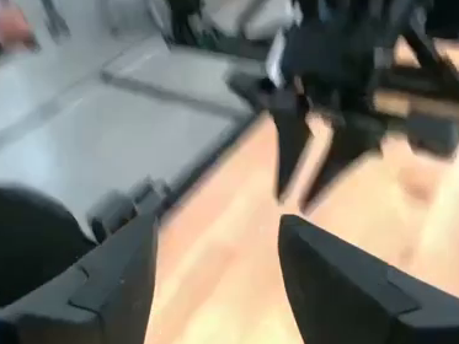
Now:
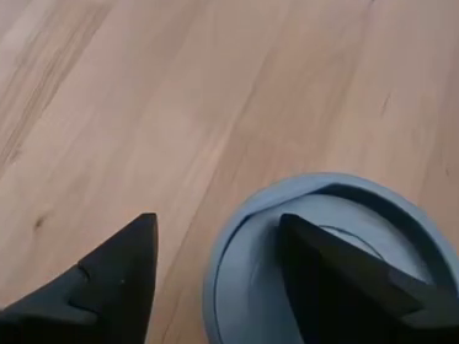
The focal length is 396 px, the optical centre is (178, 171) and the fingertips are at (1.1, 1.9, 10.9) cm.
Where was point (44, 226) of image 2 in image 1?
out of view
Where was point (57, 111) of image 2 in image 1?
[205, 312]
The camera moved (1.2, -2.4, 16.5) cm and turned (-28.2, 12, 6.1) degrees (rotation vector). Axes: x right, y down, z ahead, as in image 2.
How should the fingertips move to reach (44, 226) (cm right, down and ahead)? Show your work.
Match in image 1: out of view, so can't triangulate
Depth ≈ 16.6 cm
Right of the camera = (x - centre x) · depth / focal length = (44 - 178) · 16.6 / 396 = -5.6 cm
Down from the camera = (y - centre y) · depth / focal length = (226 - 171) · 16.6 / 396 = 2.3 cm
From the fingertips = (right, down, depth) - fingertips = (-5.6, 2.3, 16.6) - (1.1, 1.9, 10.9) = (-6.7, 0.4, 5.7) cm
Between the fingers? no
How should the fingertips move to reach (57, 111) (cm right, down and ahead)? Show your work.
Match in image 1: (205, 312)
Lens distortion: small
With the camera's turn undone = (205, 312) rotated by (28.2, -12, -6.1) degrees = (125, 112)
Disparity in x = 125 - 57 = 68 px
Pixels from centre = 125 - 178 = -53 px
Depth = (focal length · move right - pixels from centre · move ahead) / disparity = (396 · 1.2 - (-53) · 16.5) / 68 = (475.2 - (-874.5)) / 68 = 1349.7 / 68 = 19.8 cm
Right of the camera = (x - centre x) · depth / focal length = (57 - 178) · 19.8 / 396 = -6.1 cm
Down from the camera = (y - centre y) · depth / focal length = (111 - 171) · 19.8 / 396 = -3.0 cm
From the fingertips = (right, down, depth) - fingertips = (-6.1, -3.0, 19.8) - (1.1, 1.9, 10.9) = (-7.2, -4.9, 8.9) cm
Between the fingers? no
